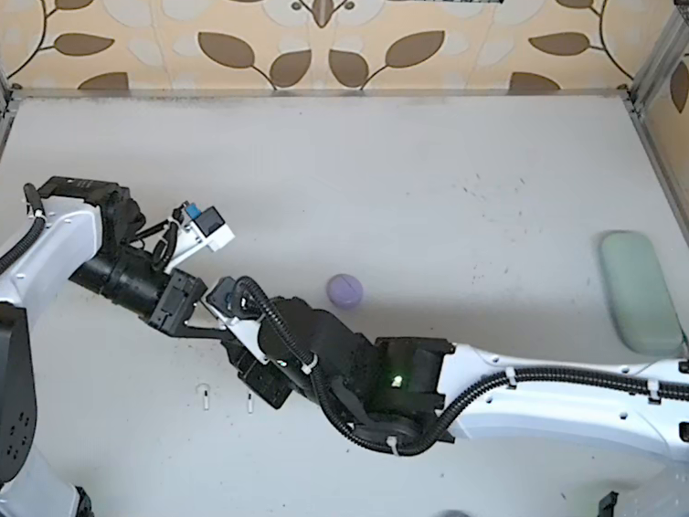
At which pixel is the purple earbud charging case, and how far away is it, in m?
(344, 290), 0.967 m
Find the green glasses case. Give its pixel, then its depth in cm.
(644, 309), 93.9 cm
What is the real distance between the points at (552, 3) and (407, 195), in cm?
40.0
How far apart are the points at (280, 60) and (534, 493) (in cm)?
76.9
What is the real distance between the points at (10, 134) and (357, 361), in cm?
84.0
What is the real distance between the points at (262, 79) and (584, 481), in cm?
80.1
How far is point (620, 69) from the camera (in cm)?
122.5
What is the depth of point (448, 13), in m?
1.130
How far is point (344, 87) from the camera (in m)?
1.255
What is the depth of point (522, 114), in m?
1.206
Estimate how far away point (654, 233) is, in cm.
103.3
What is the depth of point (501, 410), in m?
0.505
